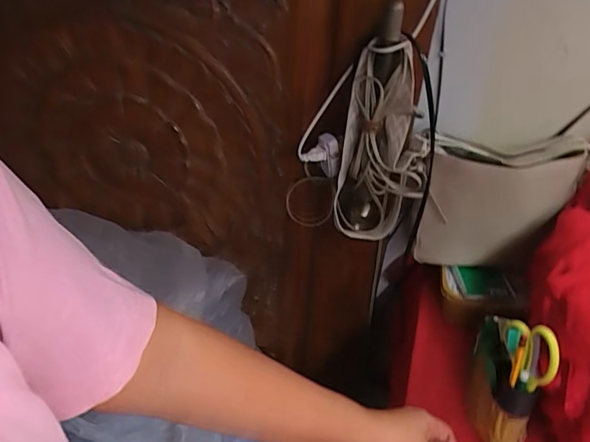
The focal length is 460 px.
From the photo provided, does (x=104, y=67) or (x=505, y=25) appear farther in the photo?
(x=104, y=67)

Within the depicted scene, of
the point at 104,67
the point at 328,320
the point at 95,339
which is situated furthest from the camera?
the point at 328,320

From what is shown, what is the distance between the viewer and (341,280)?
959mm

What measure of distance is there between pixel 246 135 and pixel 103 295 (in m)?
0.552

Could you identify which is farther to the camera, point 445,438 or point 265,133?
point 265,133

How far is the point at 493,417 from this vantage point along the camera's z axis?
22.62 inches

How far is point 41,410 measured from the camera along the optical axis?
0.259m

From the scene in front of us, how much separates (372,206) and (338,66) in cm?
24.0

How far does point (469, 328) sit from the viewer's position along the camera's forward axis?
759mm

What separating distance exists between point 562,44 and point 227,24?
501mm

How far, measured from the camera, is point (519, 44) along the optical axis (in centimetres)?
67.0

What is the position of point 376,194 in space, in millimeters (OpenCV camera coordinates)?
(133, -43, 754)

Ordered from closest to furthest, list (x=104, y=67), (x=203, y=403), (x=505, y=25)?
1. (x=203, y=403)
2. (x=505, y=25)
3. (x=104, y=67)

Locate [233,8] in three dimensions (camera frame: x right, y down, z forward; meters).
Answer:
(-0.090, -0.314, 0.690)

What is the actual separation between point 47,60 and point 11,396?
2.356 feet

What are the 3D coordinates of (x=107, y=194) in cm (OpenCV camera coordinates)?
(-37.1, -5.3, 93.5)

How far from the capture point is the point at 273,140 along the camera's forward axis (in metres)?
0.828

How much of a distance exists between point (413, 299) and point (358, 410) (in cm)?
45.8

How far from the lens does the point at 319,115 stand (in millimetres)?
724

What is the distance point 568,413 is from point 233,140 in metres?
0.647

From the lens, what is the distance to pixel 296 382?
1.525ft

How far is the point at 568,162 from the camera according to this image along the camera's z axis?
70.0 cm
